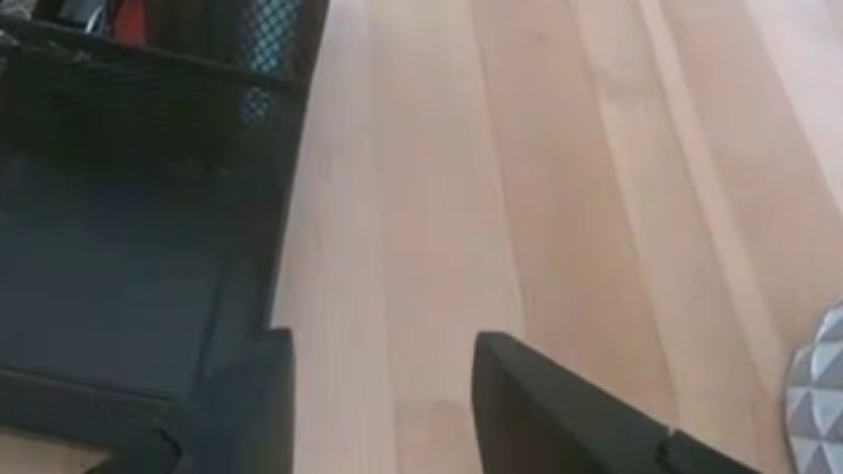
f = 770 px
Input: Find the offset of the organizer at 103,145 from the fingertip point, expressed in the gripper frame. Measure in meters.
Output: left by 0.080 metres / up by 0.002 metres / forward by 0.155 metres
